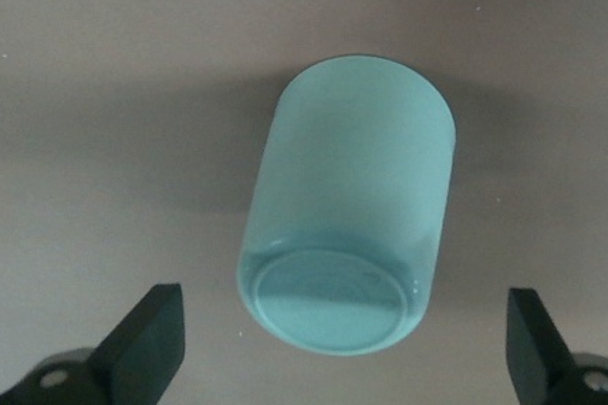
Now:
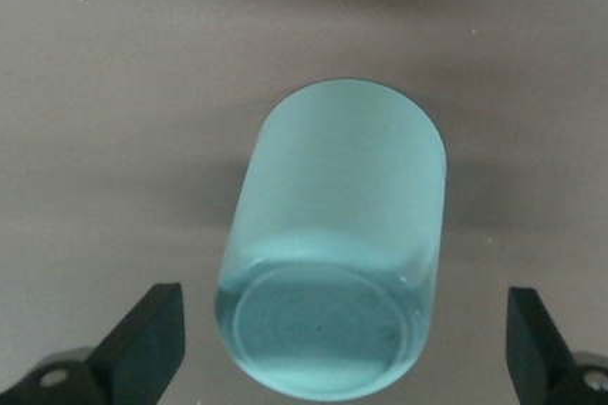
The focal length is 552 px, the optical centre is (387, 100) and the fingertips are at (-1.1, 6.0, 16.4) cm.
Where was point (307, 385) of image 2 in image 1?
[321, 343]
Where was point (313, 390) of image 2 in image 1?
[327, 346]
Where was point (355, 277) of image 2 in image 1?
[361, 262]
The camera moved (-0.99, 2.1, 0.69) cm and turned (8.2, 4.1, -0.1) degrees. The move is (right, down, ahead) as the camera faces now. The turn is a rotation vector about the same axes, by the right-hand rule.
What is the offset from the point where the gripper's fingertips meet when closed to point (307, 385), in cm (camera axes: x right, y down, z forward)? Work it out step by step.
Same point in image 1: (321, 343)
Lens distortion: small
Without the rotation = (321, 343) rotated by (-8.2, -4.1, 0.1) degrees = (273, 448)
Shift in y = 448 − 385 = 63 px
Pixels from centre = 448 − 100 = 348 px
Depth = (focal length × move down − pixels from centre × move ahead) / shift = (552 × 2.1 − 348 × 0.69) / 63 = (1159.2 − 240.12) / 63 = 919.08 / 63 = 14.6 cm
Right of the camera = (x − centre x) × depth / focal length = (307 − 387) × 14.6 / 552 = -2.1 cm
Down from the camera = (y − centre y) × depth / focal length = (385 − 100) × 14.6 / 552 = 7.5 cm
Offset = (right, down, depth) − fingertips = (-2.1, 7.5, 14.6) − (-1.1, 6.0, 16.4) = (-1.0, 1.5, -1.8) cm
Is that point where the fingertips would close? maybe
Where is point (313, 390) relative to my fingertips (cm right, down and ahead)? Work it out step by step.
Same point in image 1: (327, 346)
Lens distortion: small
Without the rotation = (327, 346) rotated by (-8.2, -4.1, 0.1) degrees = (280, 451)
Shift in y = 451 − 390 = 61 px
Pixels from centre = 451 − 100 = 351 px
Depth = (focal length × move down − pixels from centre × move ahead) / shift = (552 × 2.1 − 351 × 0.69) / 61 = (1159.2 − 242.19) / 61 = 917.01 / 61 = 15.0 cm
Right of the camera = (x − centre x) × depth / focal length = (313 − 387) × 15.0 / 552 = -2.0 cm
Down from the camera = (y − centre y) × depth / focal length = (390 − 100) × 15.0 / 552 = 7.9 cm
Offset = (right, down, depth) − fingertips = (-2.0, 7.9, 15.0) − (-1.1, 6.0, 16.4) = (-0.9, 1.9, -1.4) cm
Is that point where the fingertips would close? maybe
